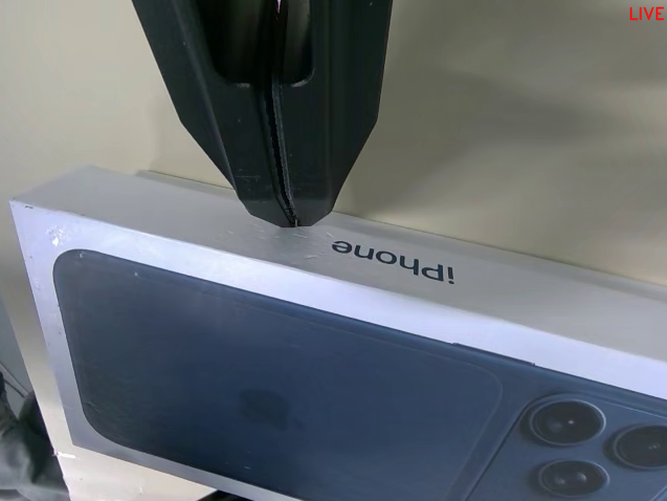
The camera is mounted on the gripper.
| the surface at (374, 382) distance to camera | 9.6 centimeters |
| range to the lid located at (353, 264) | 8.9 centimeters |
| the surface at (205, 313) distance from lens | 9.6 centimeters |
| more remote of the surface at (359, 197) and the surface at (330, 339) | the surface at (359, 197) |
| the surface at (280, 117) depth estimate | 6.1 centimeters |
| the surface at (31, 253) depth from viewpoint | 9.8 centimeters |
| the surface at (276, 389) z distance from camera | 10.4 centimeters |
